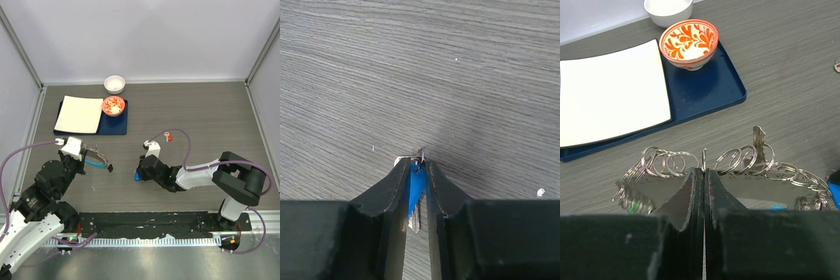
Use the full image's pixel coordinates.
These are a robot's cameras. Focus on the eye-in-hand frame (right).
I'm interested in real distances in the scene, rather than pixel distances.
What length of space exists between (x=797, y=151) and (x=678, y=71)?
0.910ft

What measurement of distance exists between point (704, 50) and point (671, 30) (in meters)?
0.07

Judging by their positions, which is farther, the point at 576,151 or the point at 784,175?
the point at 576,151

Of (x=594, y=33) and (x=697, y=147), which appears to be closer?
(x=697, y=147)

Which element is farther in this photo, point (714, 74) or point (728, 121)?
point (714, 74)

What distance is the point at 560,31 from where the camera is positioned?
0.59 meters

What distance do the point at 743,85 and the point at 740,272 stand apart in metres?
0.43

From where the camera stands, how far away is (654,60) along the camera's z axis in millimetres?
493

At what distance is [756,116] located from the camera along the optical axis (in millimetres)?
424

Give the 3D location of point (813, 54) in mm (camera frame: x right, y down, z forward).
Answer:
(226, -170, 475)

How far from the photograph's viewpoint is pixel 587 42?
22.99 inches

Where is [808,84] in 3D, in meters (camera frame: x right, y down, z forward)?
(0.201, -0.103, 0.442)

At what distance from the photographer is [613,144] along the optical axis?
16.86 inches

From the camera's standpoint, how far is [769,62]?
0.48m

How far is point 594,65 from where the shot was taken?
19.93 inches

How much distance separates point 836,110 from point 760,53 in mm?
189

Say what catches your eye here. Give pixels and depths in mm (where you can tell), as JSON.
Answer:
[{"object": "dark blue tray", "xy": [724, 86], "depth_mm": 463}, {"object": "small white bowl", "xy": [669, 5], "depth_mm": 570}, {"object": "red patterned bowl", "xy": [688, 42], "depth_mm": 503}, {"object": "white square plate", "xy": [609, 92], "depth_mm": 471}, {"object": "keyring", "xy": [742, 160]}]

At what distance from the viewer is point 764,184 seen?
0.513 feet
